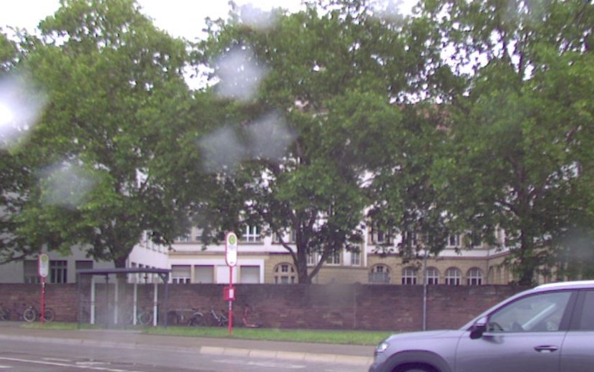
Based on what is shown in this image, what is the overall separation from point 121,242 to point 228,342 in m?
14.7

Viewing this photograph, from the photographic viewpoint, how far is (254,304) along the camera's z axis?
121 feet

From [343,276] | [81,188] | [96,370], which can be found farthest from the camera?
[343,276]

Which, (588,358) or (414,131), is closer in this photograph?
(588,358)

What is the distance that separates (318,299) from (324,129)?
8565 millimetres

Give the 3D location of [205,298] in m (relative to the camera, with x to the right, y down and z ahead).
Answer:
(-4.87, 5.84, 37.70)

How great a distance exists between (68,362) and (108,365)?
129 cm

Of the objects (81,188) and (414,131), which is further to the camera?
(414,131)

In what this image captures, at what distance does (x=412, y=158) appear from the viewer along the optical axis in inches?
1263

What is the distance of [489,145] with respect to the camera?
3038 cm

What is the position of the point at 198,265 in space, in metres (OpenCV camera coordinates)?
(-9.58, 7.53, 69.02)

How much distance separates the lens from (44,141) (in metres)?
34.4

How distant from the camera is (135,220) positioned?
4074cm

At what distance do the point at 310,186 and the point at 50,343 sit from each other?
12.1m

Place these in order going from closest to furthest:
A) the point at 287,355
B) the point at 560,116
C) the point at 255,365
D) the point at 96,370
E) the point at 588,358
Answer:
the point at 588,358 → the point at 96,370 → the point at 255,365 → the point at 287,355 → the point at 560,116

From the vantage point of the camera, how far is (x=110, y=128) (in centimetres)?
3611

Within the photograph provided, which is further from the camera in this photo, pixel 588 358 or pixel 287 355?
pixel 287 355

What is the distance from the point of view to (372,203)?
31279mm

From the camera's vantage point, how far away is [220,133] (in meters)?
32.2

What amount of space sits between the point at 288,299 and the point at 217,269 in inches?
1314

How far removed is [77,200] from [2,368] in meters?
17.2

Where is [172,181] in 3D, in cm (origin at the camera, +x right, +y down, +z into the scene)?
(-561, -16, 3228)

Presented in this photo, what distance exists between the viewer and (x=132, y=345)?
22.8 meters
